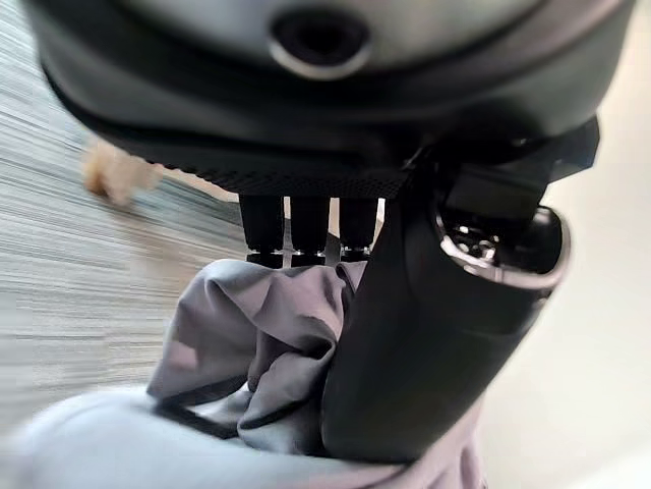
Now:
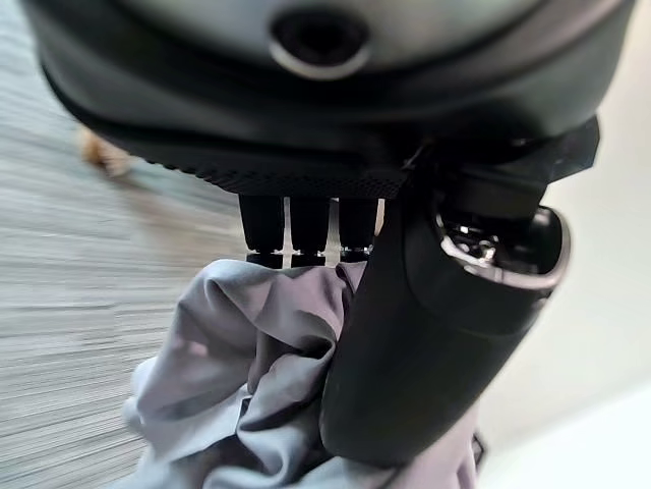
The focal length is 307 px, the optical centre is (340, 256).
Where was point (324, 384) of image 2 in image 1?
on the gripper
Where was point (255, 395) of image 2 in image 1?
moved
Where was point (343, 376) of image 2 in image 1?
on the gripper
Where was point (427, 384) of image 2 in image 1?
on the gripper
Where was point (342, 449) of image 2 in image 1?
on the gripper
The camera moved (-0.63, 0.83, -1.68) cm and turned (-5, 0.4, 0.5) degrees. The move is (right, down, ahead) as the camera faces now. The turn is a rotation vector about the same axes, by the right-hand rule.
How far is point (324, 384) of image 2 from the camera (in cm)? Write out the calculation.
In image 1: it moves with the camera, so can't triangulate
Depth ≈ 10.1 cm
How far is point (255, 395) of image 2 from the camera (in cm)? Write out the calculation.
In image 1: it moved, so can't triangulate
Depth ≈ 10.2 cm
